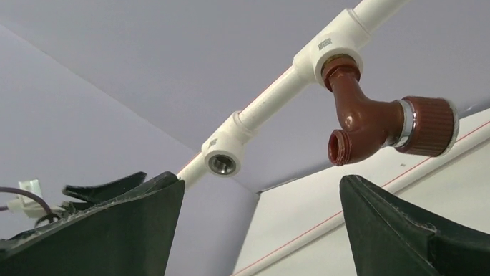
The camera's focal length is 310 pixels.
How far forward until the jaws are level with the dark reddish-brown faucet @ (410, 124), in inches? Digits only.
1.7

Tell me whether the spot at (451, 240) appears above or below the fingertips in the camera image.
below

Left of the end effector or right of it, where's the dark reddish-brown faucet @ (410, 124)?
right

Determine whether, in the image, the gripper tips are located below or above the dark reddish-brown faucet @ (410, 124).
below

